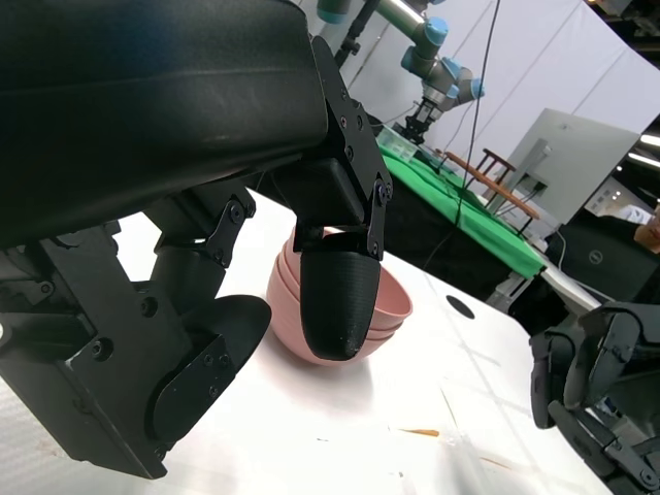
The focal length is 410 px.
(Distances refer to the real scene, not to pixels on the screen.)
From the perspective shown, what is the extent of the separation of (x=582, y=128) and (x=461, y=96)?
1.567 feet

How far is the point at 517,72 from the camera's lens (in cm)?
214.9

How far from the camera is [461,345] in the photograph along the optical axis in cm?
55.4

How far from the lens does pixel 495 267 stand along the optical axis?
1.143m

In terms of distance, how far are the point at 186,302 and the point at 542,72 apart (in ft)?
8.282

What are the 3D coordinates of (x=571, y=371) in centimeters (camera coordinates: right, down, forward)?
(13.0, 6.9, 22.4)

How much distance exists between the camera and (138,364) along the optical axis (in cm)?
8.9

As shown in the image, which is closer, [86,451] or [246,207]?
[86,451]

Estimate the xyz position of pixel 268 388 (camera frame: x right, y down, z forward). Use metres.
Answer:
(-0.047, 0.099, 0.287)

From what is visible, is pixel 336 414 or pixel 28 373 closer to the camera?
pixel 28 373

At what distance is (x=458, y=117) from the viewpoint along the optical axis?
210.9 cm

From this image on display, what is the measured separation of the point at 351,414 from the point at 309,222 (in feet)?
0.710

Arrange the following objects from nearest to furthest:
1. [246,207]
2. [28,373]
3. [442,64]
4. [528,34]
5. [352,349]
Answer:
[28,373], [352,349], [246,207], [442,64], [528,34]

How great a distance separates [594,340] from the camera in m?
0.215

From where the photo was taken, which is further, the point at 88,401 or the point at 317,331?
the point at 317,331

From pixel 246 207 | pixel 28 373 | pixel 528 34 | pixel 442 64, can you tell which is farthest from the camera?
pixel 528 34

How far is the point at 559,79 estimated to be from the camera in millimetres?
2188

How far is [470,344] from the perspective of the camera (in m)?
0.578

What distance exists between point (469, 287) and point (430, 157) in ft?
1.946

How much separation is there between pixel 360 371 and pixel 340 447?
0.095 metres

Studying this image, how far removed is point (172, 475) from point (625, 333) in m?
0.242

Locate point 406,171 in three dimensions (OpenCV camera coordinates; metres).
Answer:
(0.179, -0.191, 1.027)

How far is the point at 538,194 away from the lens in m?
1.600
